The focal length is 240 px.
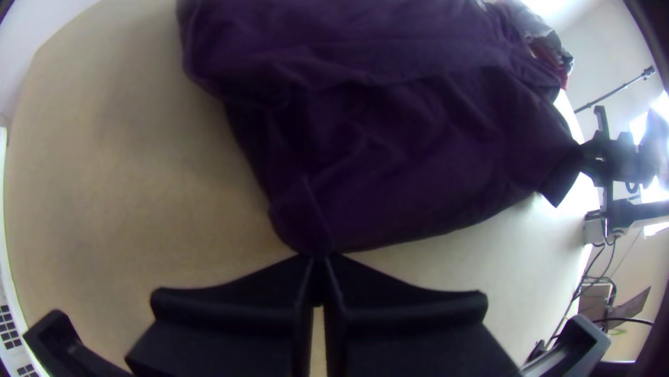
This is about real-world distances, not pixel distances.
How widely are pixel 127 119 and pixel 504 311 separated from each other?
1.334 feet

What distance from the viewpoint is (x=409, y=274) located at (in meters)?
0.166

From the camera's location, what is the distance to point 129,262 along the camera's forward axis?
12.6cm

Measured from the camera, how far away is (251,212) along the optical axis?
151mm

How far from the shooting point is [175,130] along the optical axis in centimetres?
14.9

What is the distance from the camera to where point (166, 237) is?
0.445ft

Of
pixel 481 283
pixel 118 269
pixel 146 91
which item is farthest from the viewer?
pixel 481 283

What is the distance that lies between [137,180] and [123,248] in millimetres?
51

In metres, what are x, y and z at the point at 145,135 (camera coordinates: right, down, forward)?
(-0.130, -0.044, 0.143)

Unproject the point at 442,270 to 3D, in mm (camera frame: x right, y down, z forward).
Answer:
(103, 64, 172)

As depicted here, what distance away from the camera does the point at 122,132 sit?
0.456 feet

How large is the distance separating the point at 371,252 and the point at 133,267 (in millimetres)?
171

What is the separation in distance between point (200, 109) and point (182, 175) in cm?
5.2

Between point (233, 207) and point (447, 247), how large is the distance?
17.0cm

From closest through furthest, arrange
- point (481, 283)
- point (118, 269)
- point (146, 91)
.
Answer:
point (118, 269) → point (146, 91) → point (481, 283)

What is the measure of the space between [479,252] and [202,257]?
0.756 ft

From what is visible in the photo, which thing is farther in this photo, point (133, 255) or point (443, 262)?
point (443, 262)

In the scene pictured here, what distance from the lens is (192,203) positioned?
0.471 ft

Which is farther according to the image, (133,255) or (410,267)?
(410,267)

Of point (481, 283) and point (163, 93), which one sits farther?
point (481, 283)

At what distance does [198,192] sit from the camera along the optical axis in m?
0.146

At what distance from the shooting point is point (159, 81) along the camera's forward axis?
0.152m

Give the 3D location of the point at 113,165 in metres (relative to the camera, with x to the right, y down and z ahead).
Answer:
(-0.156, -0.021, 0.134)
